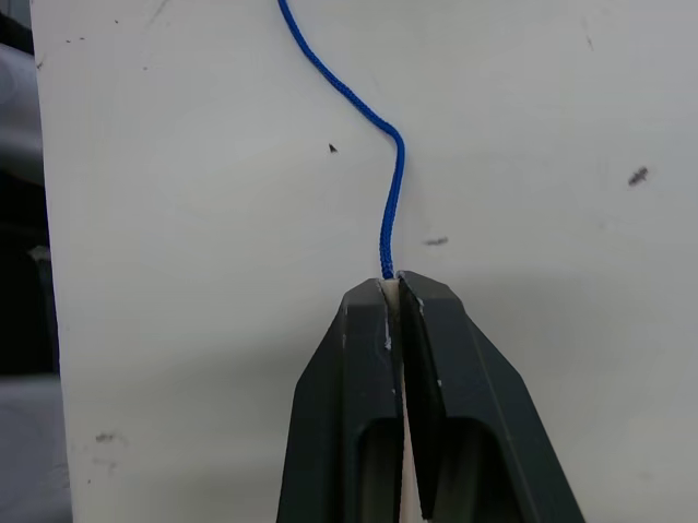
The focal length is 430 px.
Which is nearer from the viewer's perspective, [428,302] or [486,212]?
[428,302]

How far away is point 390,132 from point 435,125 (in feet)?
0.042

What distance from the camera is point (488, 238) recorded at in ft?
0.363

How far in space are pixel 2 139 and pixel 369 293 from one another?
31.4cm

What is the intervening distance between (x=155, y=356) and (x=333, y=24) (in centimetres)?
10.8

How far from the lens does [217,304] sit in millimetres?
109

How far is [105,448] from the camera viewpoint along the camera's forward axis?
0.338 ft

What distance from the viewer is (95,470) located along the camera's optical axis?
0.102 m

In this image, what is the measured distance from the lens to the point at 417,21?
0.128 metres

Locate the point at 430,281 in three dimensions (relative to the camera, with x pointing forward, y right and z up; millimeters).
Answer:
(91, 17, -4)

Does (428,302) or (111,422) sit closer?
(428,302)

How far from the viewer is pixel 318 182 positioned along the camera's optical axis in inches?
4.56

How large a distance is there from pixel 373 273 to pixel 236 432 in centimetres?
4.9

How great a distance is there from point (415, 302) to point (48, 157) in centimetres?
11.4

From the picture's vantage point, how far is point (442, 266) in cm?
10.8

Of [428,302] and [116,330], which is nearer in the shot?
[428,302]

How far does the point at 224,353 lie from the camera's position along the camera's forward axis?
104 mm

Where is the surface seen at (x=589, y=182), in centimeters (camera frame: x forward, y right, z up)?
(11.6, 6.6, 2.2)

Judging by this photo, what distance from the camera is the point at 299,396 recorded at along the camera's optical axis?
0.219 ft

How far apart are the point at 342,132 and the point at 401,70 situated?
0.026m

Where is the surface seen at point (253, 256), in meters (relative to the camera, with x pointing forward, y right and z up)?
(0.111, -0.025, 0.001)
